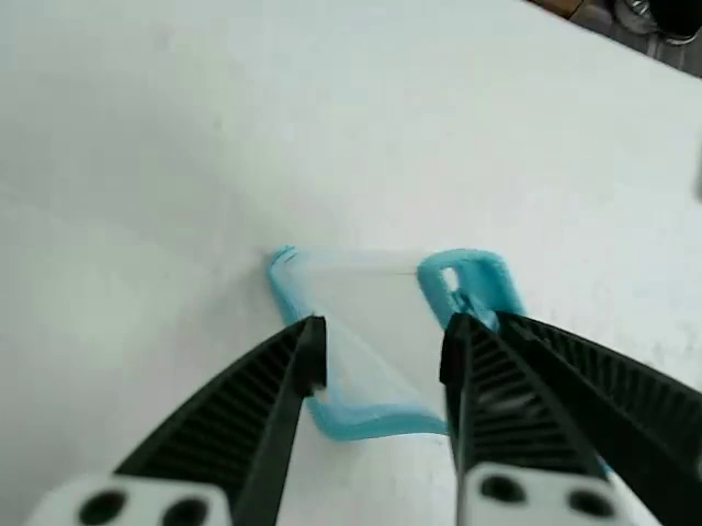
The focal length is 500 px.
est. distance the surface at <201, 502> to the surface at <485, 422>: 47 mm.
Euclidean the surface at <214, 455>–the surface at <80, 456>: 251 mm.
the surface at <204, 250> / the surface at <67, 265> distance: 78 mm.
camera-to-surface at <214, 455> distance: 85 mm.
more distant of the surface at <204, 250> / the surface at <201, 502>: The surface at <204, 250>.
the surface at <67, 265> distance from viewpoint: 293 mm.
